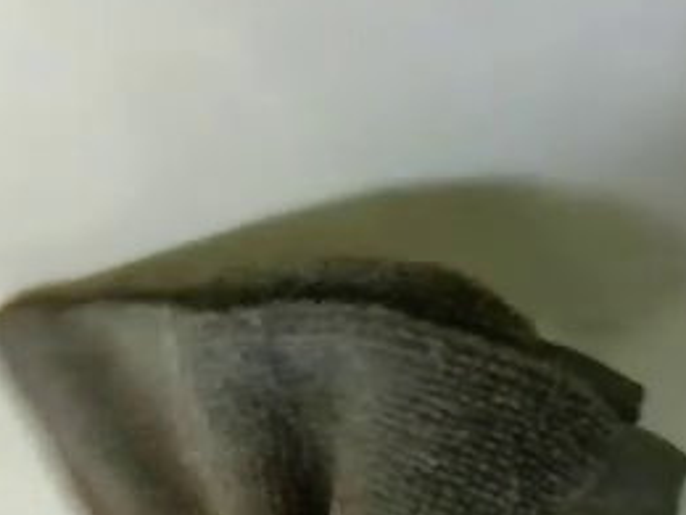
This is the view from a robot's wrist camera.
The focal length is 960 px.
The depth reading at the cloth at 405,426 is 11.9 cm.
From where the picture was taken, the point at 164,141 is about 17.9 cm away.
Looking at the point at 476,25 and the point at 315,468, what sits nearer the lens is the point at 315,468.
